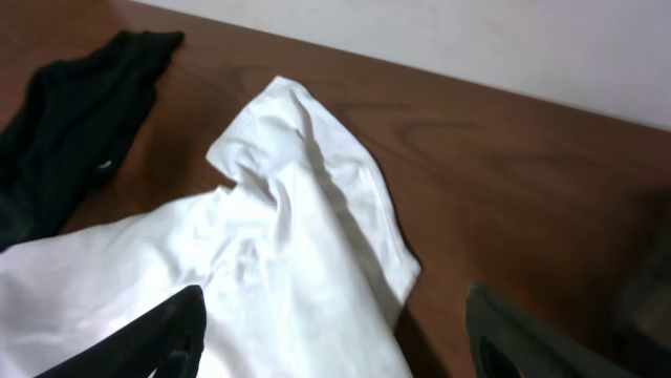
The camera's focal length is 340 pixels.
- is the white cloth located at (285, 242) left of the jaws
(yes/no)
- yes
- What is the forward (approach-axis) distance from the jaw tips to the white cloth?
- around 9.2 in
